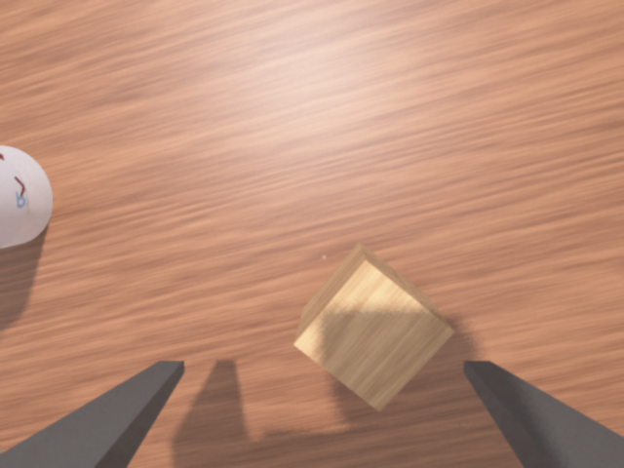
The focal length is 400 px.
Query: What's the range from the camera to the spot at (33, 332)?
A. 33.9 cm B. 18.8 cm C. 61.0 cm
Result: B.
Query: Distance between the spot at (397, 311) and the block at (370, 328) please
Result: 1.1 cm.
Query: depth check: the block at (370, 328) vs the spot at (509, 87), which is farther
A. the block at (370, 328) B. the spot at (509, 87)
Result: B.
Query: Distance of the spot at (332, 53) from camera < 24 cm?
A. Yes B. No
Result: A.
